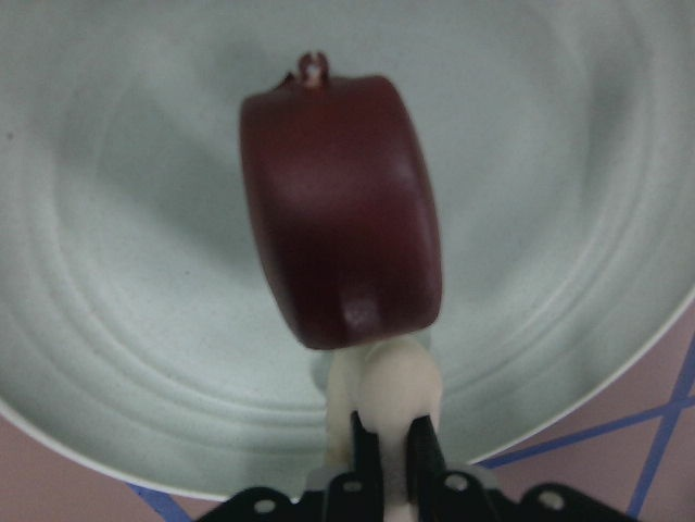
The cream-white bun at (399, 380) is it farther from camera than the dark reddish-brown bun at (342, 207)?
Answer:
yes
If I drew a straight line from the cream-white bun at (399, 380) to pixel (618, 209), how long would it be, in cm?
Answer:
Estimated: 8.3 cm.
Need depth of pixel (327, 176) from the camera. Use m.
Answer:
Approximately 0.088 m.
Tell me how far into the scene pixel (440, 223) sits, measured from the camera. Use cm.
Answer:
Close to 14.6 cm.
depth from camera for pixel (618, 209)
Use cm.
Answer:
15.0 cm, roughly.
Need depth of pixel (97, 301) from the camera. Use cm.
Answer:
About 13.5 cm.
